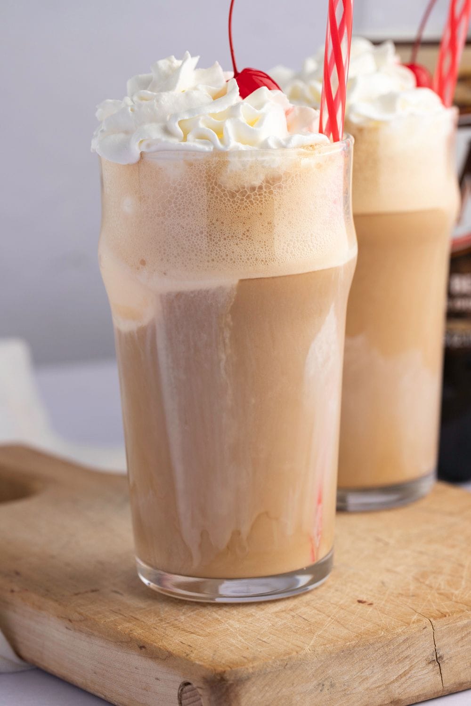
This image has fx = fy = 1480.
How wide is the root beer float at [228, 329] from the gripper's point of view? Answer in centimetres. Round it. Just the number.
8

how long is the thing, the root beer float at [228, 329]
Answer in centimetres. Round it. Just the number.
18

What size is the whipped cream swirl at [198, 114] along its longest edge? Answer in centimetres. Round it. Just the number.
8

